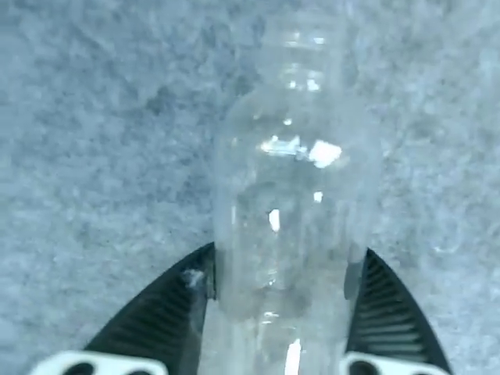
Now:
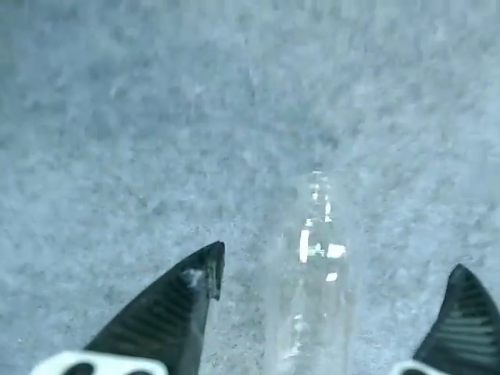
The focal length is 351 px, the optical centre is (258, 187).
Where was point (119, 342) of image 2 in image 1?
on the gripper
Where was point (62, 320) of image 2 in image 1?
[18, 263]
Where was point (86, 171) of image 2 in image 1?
[48, 28]
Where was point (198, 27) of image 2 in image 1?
out of view
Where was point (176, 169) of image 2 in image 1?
[189, 32]
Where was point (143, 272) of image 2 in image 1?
[132, 201]
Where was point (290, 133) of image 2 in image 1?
out of view
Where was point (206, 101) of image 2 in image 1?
out of view
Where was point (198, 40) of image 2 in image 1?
out of view
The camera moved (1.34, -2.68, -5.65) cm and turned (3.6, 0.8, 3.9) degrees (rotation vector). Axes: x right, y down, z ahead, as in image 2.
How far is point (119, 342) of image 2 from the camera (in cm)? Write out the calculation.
Match in image 1: it moves with the camera, so can't triangulate
Depth by eye ≈ 7.7 cm
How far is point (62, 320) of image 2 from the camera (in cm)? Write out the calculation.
Match in image 1: (18, 263)
Lens distortion: small
With the camera's turn undone = (18, 263) rotated by (-3.6, -0.8, -3.9) degrees = (13, 304)
Disparity in x = 13 - 62 = -49 px
Pixels from centre = 13 - 258 = -245 px
Depth = (focal length * move right - pixels from centre * move ahead) / disparity = (351 * 1.34 - (-245) * (-5.65)) / (-49) = (470.34 - 1384.25) / (-49) = -913.91 / (-49) = 18.7 cm
